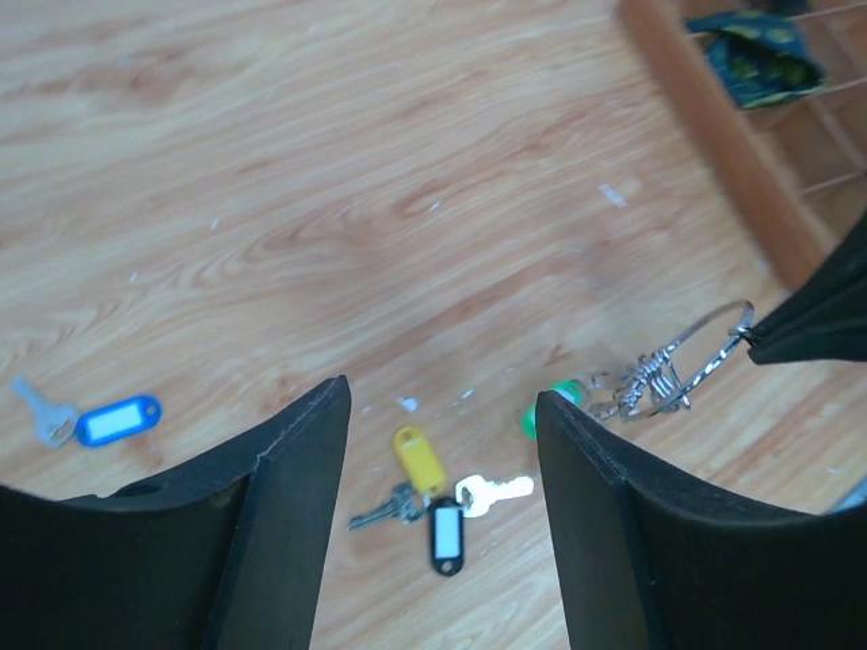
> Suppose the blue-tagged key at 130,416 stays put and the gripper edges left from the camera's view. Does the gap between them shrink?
yes
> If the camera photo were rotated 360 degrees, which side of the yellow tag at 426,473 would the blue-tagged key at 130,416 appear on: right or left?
left
